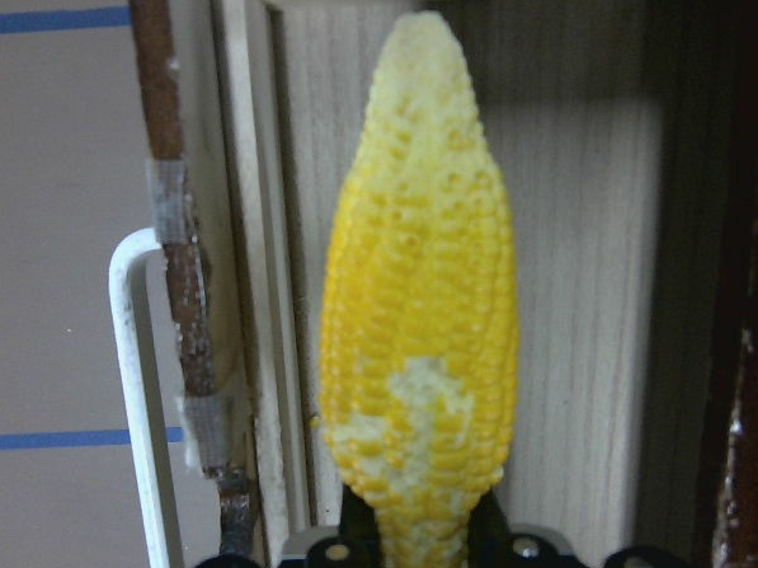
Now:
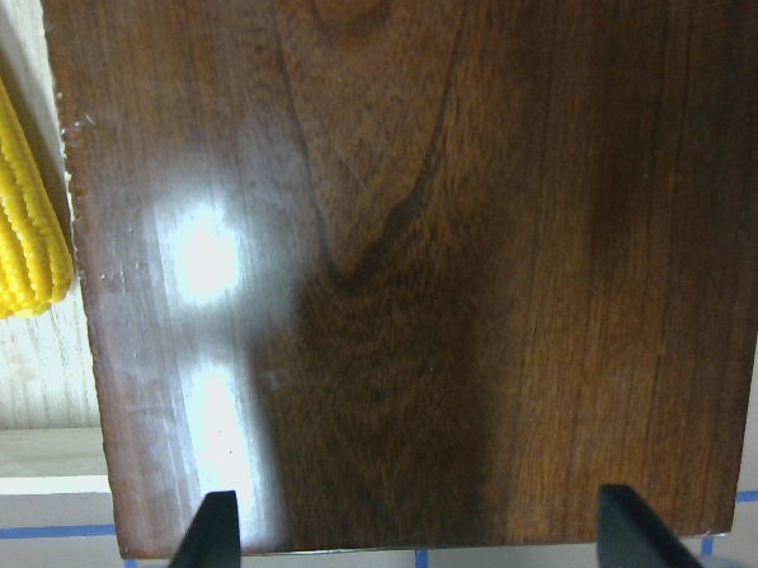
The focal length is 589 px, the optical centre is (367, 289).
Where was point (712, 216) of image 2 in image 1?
out of view
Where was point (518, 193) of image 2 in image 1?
out of view
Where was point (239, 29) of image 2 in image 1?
out of view
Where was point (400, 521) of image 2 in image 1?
out of view
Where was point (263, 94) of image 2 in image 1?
out of view
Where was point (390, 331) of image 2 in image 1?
out of view
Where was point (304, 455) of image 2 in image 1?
out of view
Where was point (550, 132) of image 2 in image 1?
out of view
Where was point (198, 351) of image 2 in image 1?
out of view
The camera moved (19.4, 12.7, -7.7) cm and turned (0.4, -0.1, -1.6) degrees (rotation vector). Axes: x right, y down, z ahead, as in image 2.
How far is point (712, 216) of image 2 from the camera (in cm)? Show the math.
Same point in image 1: out of view, so can't triangulate
Depth by eye ≈ 21.2 cm
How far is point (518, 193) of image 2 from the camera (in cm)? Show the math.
Same point in image 1: out of view, so can't triangulate
Depth by eye ≈ 21.0 cm
